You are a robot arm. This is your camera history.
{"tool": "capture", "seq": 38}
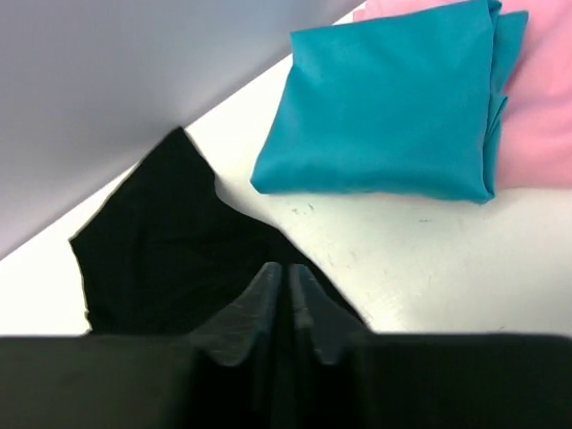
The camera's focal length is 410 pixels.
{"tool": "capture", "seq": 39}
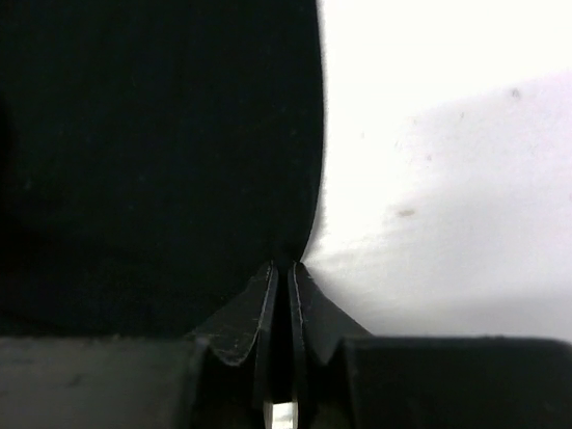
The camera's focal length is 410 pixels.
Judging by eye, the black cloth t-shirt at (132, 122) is 16.8 centimeters from the camera.
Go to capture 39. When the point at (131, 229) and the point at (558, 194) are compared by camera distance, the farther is the point at (131, 229).
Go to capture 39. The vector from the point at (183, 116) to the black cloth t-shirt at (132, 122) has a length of 2.4 centimeters.
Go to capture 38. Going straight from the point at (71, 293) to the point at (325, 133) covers 34.7 centimeters.
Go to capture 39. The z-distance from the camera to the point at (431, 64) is 14.8 centimeters.
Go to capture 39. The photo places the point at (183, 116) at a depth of 16.2 centimeters.
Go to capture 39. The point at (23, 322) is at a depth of 16.9 centimeters.
